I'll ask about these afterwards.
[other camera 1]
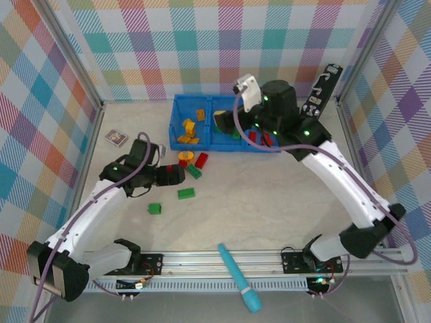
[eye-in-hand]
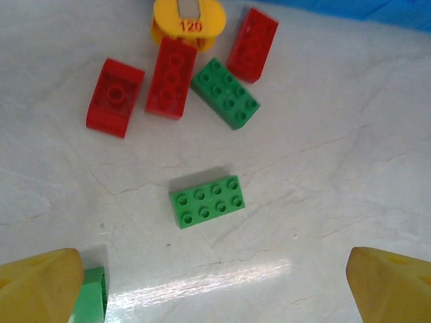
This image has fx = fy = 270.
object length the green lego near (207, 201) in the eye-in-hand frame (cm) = 6.3
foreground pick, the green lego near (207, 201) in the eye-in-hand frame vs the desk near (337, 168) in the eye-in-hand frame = green lego
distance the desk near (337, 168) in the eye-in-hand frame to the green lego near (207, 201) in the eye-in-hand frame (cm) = 16.4
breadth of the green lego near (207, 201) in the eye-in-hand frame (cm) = 3.1
